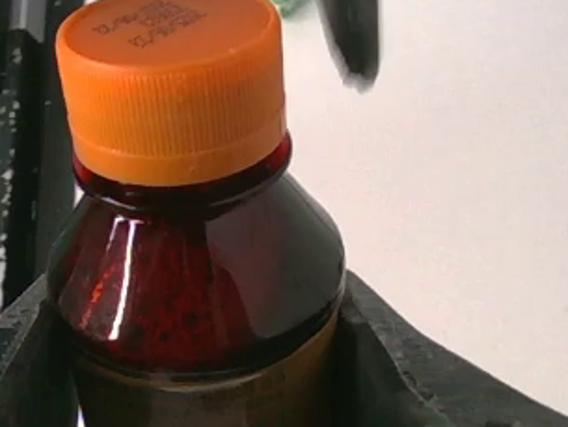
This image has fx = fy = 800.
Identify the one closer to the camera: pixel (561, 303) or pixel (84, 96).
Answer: Pixel (84, 96)
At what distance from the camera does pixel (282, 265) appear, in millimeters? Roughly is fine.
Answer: 109 mm
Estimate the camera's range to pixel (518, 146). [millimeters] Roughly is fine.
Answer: 357 mm
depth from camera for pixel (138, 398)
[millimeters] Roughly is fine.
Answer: 110 mm
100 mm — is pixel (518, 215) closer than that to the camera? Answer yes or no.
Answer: No
